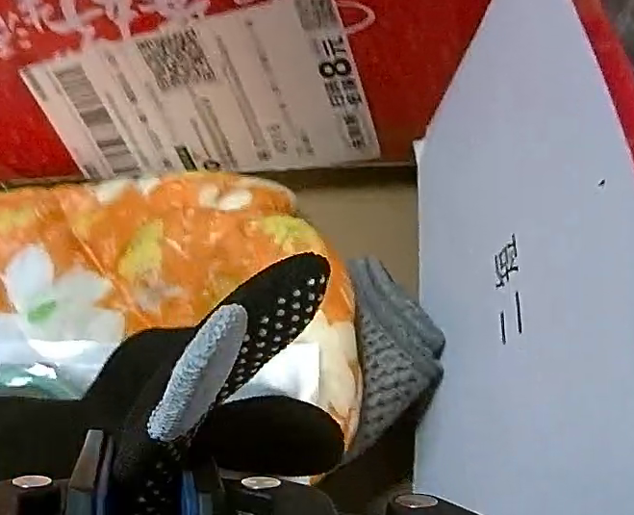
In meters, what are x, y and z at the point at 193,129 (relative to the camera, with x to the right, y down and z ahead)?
(-0.049, -0.052, 0.286)

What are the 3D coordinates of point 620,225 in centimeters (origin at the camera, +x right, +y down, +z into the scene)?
(6.3, -0.7, 13.8)

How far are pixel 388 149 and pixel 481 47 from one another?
6.4 cm

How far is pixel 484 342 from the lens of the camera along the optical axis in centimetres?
19.5

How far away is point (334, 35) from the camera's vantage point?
9.85 inches

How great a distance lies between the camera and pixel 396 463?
22.3cm

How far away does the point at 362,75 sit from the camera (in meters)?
0.262

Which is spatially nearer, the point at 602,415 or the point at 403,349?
the point at 602,415

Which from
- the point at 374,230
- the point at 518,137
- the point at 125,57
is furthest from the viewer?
the point at 374,230

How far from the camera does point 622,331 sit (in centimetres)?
13.0

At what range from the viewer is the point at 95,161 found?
0.995ft

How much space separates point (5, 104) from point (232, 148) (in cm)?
10.0

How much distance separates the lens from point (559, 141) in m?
0.173

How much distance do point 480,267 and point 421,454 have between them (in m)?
0.059

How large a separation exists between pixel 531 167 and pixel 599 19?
44 millimetres

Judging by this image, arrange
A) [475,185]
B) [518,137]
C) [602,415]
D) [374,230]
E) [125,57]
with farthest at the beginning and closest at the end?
1. [374,230]
2. [125,57]
3. [475,185]
4. [518,137]
5. [602,415]

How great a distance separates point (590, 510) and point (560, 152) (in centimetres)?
8.7

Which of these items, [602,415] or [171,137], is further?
[171,137]

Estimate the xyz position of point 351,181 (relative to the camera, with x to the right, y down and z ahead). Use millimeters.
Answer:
(15, -32, 302)

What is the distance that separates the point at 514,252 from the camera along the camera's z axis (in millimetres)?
188

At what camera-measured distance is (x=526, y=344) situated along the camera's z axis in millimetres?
169

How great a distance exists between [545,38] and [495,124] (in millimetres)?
35

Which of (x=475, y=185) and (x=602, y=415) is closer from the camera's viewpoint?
(x=602, y=415)
